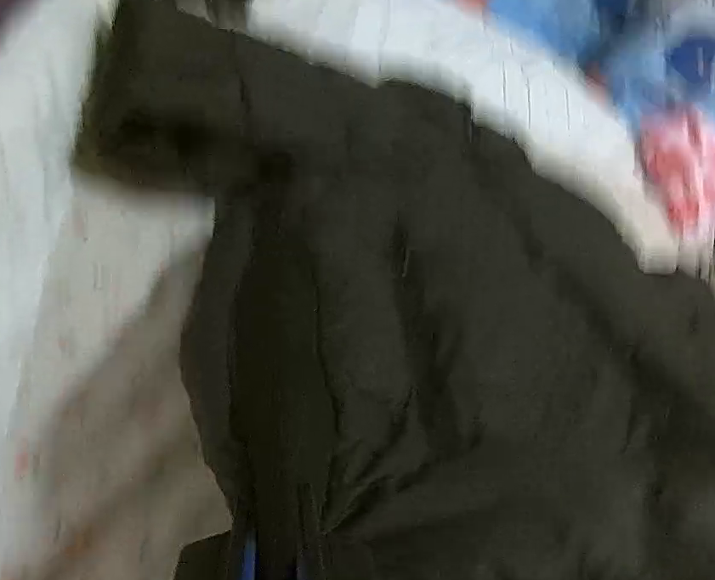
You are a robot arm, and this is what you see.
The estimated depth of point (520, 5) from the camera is 41.8 inches.
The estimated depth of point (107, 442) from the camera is 8.9 inches.
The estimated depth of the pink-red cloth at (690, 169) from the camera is 38.5 inches.
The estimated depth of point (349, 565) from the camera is 3.4 inches.
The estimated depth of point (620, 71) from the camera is 43.1 inches.
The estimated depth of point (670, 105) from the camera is 43.7 inches.
